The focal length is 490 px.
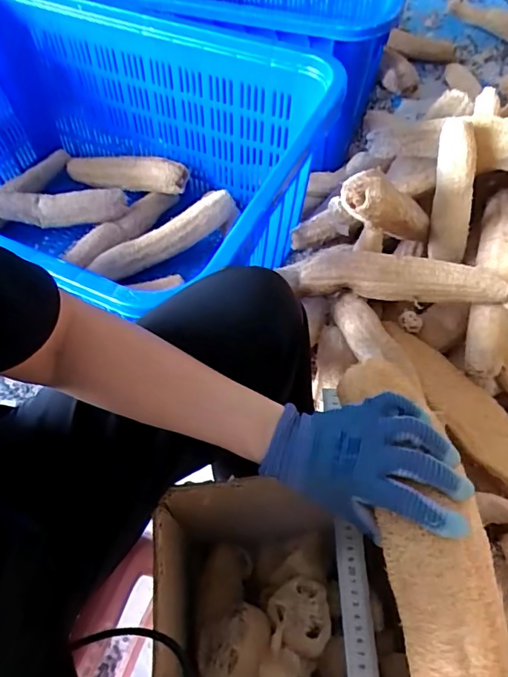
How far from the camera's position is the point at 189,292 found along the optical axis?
53.2cm

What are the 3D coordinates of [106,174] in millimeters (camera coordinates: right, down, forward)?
(-339, -377, 1123)

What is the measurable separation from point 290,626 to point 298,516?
132 millimetres

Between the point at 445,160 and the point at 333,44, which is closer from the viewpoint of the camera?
the point at 445,160

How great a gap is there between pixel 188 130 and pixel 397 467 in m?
0.890

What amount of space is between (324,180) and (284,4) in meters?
0.723

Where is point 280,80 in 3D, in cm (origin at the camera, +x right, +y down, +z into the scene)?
(4.7, -46.2, 87.4)

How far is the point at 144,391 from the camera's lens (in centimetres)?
41.3

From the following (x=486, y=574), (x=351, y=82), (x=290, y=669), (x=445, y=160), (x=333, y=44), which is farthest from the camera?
(x=351, y=82)

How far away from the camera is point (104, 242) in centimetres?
106.5

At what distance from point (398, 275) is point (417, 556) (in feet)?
1.611

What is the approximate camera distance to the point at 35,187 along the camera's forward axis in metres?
1.148

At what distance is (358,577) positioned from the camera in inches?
19.05

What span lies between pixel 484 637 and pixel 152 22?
1010 millimetres

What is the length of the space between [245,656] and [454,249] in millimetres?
739

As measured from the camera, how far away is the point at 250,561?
0.737 metres

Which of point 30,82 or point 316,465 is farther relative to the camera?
point 30,82

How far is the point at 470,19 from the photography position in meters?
1.481

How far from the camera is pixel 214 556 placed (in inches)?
27.58

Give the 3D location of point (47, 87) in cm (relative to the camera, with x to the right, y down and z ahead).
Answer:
(-47.5, -58.0, 112.4)

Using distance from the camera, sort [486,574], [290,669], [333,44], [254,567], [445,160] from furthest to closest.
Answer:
[333,44]
[445,160]
[254,567]
[290,669]
[486,574]

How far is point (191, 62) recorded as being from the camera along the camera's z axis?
903 mm

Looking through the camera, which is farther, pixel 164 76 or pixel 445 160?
pixel 164 76
